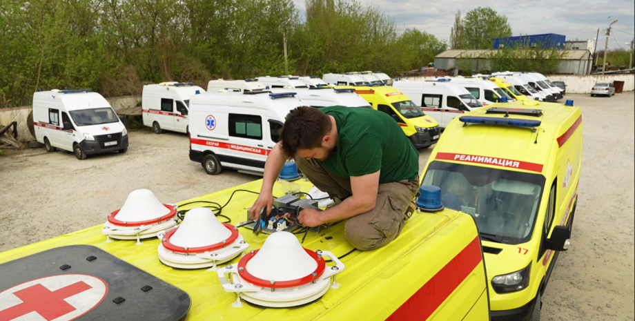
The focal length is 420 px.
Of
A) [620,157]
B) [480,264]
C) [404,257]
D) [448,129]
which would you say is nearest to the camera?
[404,257]

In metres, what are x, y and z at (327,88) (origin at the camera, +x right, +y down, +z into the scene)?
(0.37, -2.67, 15.59)

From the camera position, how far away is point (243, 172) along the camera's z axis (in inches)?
490

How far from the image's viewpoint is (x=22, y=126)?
1798cm

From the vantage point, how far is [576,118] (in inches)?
272

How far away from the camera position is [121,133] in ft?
50.8

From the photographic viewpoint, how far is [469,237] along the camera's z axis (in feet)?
10.1

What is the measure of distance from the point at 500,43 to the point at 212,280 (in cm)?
6371

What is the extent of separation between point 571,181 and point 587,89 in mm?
42879

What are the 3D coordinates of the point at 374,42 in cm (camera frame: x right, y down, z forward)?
(566, -1173, 4169)

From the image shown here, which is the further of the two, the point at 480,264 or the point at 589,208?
the point at 589,208

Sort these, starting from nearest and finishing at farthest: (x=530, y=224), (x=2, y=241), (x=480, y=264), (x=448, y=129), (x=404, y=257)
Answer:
(x=404, y=257) → (x=480, y=264) → (x=530, y=224) → (x=448, y=129) → (x=2, y=241)

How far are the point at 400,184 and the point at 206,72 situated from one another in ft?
85.6

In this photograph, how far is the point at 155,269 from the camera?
223 cm

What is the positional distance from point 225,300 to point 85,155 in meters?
15.1

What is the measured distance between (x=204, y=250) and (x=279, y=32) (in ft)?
107

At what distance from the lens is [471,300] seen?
9.81ft

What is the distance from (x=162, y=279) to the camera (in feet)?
6.84

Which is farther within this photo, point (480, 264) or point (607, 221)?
point (607, 221)

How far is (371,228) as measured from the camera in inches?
98.9

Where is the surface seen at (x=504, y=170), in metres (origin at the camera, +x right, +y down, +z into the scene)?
(2.25, 0.12, 5.05)

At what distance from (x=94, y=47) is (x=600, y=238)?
24804 mm
